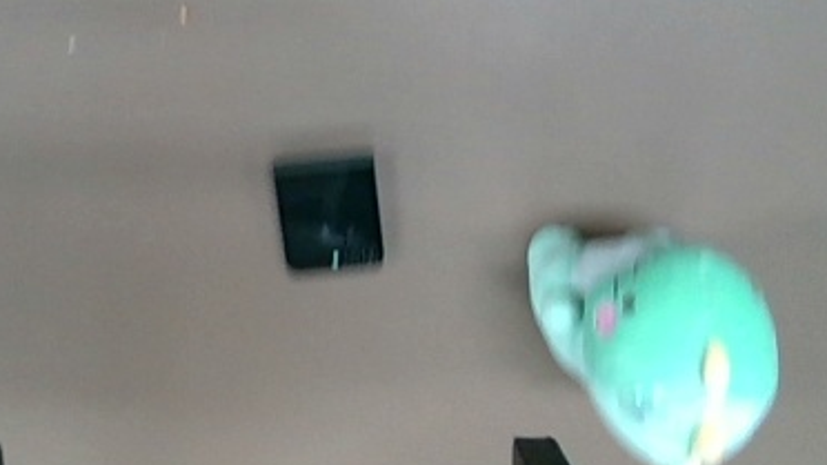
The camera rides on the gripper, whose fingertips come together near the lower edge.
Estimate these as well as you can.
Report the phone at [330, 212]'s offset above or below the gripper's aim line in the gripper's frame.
40 millimetres down
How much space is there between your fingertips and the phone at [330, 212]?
approximately 444 millimetres
